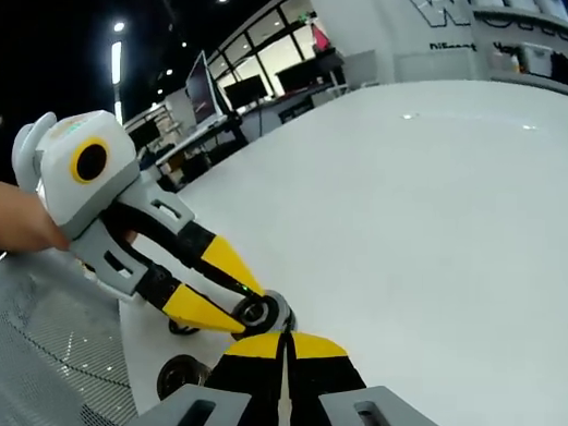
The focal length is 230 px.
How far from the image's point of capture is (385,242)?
0.545 feet

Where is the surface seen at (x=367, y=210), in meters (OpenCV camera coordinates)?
(0.079, -0.002, 0.207)

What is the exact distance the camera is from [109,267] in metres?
0.112

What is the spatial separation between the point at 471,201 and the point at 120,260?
0.276 meters

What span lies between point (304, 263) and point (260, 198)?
159mm

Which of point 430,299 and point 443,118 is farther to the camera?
point 443,118

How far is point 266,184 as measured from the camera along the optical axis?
1.177 ft

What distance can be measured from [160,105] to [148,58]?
1492 millimetres

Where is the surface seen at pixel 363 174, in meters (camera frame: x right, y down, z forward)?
(0.096, -0.046, 0.266)

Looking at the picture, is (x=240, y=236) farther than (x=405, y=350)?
Yes

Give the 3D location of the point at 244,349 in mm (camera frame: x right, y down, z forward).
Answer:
(-16, 55, 81)

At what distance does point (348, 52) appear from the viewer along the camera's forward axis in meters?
1.904

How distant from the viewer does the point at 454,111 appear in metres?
0.340

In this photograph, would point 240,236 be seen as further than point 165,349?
Yes

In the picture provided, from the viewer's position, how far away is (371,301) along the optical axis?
0.131 metres

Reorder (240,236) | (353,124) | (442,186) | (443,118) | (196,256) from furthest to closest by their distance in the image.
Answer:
(353,124)
(443,118)
(240,236)
(442,186)
(196,256)

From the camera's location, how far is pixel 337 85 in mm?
2172

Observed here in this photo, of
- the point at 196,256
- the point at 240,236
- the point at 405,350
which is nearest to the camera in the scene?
the point at 405,350

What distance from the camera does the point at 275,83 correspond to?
3501 mm

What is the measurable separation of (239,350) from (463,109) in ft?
1.771

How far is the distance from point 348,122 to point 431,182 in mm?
345

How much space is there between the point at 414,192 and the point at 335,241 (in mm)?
96

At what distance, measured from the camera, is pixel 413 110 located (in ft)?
1.380
